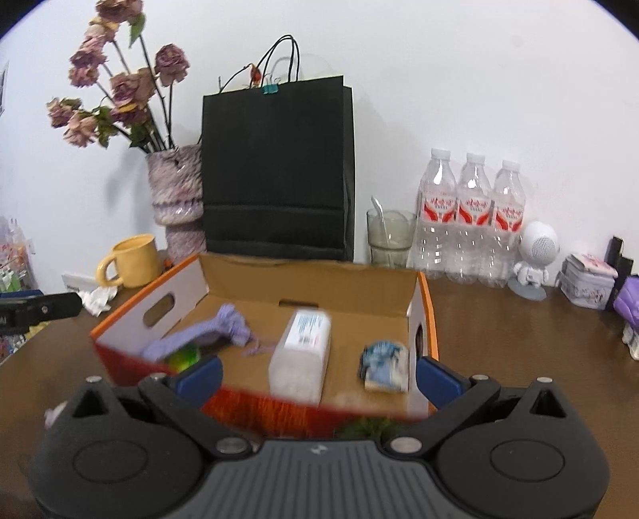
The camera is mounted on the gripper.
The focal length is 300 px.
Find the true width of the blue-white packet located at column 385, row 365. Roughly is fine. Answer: roughly 5cm
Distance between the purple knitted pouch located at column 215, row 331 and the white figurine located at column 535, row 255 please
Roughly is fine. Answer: roughly 51cm
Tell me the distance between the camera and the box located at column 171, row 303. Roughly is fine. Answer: roughly 38cm
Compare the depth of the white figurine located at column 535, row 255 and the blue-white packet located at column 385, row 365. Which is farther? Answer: the white figurine
